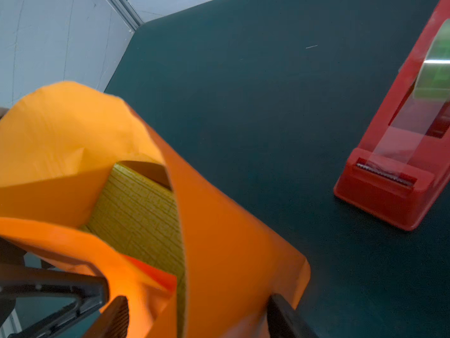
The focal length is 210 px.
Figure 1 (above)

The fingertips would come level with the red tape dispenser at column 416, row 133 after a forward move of 8.1cm.
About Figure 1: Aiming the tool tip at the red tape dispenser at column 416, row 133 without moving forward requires 15.2cm right and 5.1cm up.
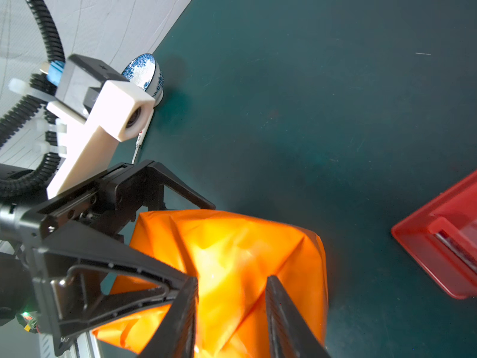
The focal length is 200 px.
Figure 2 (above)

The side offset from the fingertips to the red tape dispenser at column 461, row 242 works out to 14.5cm right.
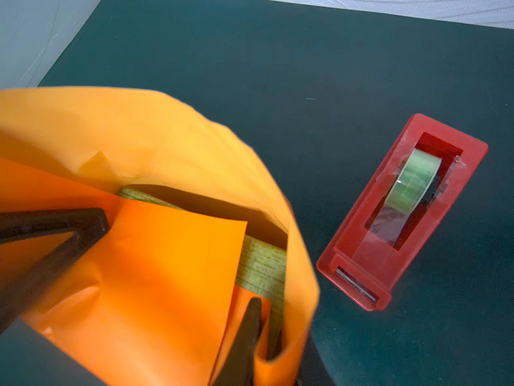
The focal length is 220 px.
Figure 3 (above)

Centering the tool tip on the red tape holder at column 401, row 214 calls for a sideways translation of 10.1cm right.
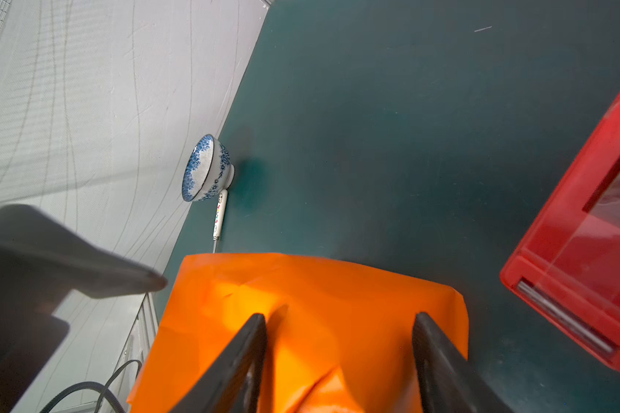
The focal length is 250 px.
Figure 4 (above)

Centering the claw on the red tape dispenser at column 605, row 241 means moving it 11.0cm right and 2.3cm up.
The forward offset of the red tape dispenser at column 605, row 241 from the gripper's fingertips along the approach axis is 1.7cm.
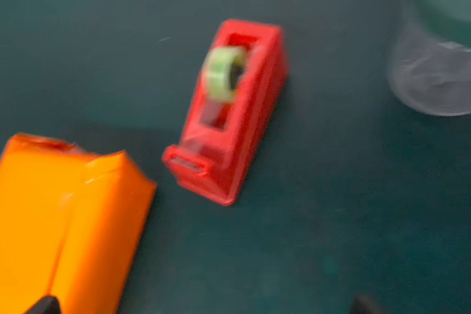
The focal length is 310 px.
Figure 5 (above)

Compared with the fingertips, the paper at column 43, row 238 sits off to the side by 13.2cm left.
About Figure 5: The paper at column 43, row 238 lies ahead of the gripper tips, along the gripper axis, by 13.6cm.
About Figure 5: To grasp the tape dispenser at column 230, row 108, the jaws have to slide right.
